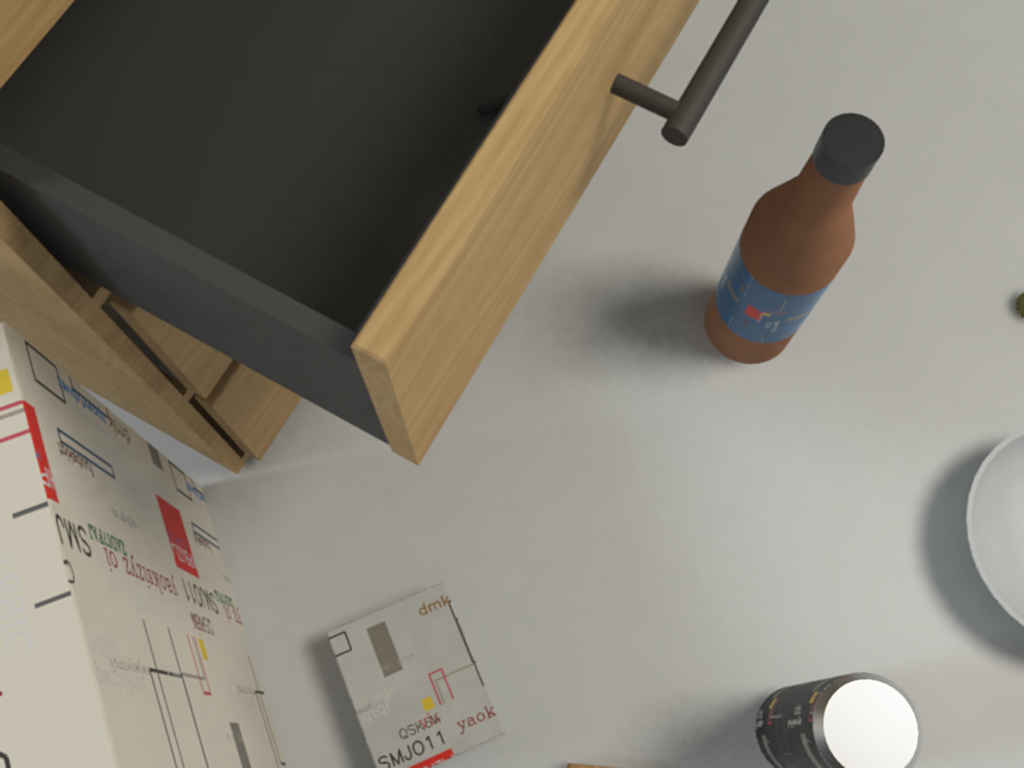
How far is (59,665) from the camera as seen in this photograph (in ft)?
1.22

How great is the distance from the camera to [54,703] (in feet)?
1.20

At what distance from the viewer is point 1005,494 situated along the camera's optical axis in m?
0.67

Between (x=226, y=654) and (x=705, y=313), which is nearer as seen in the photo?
(x=226, y=654)

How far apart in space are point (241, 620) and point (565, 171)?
39.1cm

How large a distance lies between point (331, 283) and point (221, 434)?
275 millimetres

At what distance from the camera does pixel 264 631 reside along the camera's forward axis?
0.65 m

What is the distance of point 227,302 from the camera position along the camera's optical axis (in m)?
0.34

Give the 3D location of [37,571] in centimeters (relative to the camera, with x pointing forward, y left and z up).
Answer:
(38.2, 17.3, -6.8)

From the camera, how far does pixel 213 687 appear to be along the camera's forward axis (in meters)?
0.53

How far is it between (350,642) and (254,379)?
0.543 ft

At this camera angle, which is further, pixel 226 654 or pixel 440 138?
pixel 226 654

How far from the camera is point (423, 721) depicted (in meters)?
0.61

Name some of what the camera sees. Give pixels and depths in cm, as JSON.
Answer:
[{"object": "bottle", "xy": [793, 245], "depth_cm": 56.3}]

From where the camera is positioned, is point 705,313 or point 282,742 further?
point 705,313

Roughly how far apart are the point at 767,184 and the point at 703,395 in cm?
16.9

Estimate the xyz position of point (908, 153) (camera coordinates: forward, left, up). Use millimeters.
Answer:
(763, -288, 168)

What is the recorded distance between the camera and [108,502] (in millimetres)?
463
